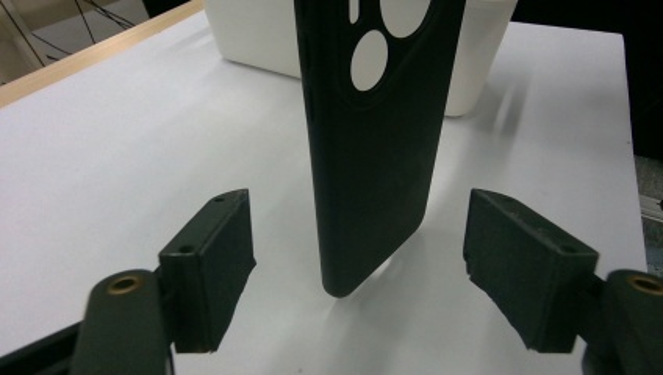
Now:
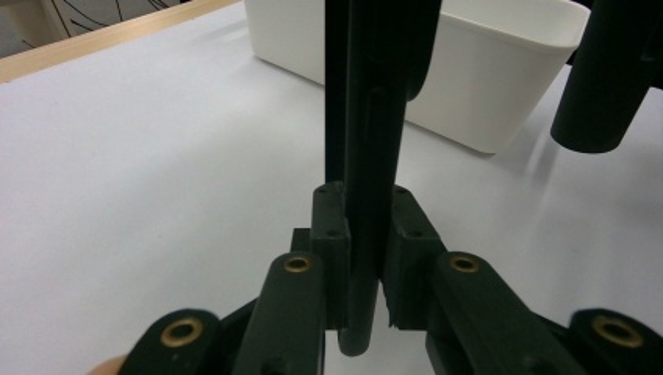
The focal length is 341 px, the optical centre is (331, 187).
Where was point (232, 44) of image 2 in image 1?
[200, 50]
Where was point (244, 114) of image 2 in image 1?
[219, 114]
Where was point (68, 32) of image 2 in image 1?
[42, 63]
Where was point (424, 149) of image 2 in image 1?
hidden
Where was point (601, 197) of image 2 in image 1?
[567, 141]
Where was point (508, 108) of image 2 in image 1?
[465, 69]
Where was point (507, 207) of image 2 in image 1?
[478, 162]
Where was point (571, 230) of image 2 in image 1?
[541, 175]
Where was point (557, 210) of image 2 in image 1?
[526, 159]
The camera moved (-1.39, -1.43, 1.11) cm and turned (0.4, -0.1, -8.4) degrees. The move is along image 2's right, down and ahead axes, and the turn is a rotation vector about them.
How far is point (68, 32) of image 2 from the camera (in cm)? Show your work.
In image 1: (42, 63)
Lens distortion: small
Corrected for the turn = (42, 63) rotated by (-0.4, 0.1, 8.4) degrees = (65, 25)
Parallax in y = 25 - 32 = -7 px, too small to triangulate
Estimated depth: about 138.4 cm
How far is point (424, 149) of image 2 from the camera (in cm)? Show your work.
In image 1: hidden, so can't triangulate
Estimated depth: about 27.8 cm
